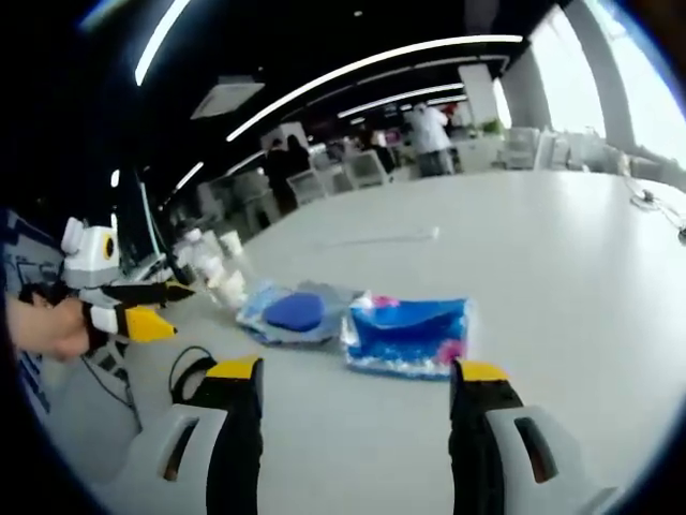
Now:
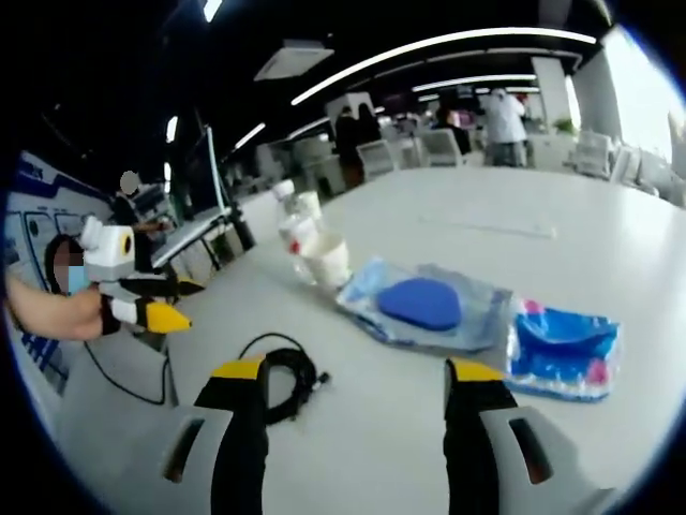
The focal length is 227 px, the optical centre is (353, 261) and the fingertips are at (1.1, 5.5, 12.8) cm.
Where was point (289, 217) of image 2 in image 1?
[201, 257]
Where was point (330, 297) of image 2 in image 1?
[233, 316]
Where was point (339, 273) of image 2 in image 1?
[236, 297]
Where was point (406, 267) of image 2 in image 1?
[290, 286]
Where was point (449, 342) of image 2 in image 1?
[306, 338]
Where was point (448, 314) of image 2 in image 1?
[310, 317]
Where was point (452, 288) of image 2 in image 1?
[319, 296]
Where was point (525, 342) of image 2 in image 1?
[365, 331]
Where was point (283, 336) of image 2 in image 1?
[200, 348]
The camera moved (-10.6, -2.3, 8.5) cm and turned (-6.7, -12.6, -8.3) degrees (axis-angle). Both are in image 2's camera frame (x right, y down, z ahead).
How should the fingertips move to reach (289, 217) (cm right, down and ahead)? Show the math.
Same point in image 1: (201, 257)
Lens distortion: too large to triangulate
Depth ≈ 33.2 cm
Right of the camera ≈ -9.7 cm
Down from the camera ≈ -6.8 cm
From the fingertips = (right, down, depth) - fingertips = (-9.7, -6.8, 33.2) - (1.1, 5.5, 12.8) = (-10.8, -12.3, 20.4) cm
Between the fingers? no
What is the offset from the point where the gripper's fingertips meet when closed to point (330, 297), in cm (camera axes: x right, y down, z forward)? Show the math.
Same point in image 1: (233, 316)
Lens distortion: too large to triangulate
Depth ≈ 34.3 cm
Right of the camera = (x - centre x) × depth / focal length = (330 - 353) × 34.3 / 227 = -3.5 cm
Down from the camera = (y - centre y) × depth / focal length = (297 - 261) × 34.3 / 227 = 5.4 cm
From the fingertips = (right, down, depth) - fingertips = (-3.5, 5.4, 34.3) - (1.1, 5.5, 12.8) = (-4.6, -0.1, 21.5) cm
Between the fingers? no
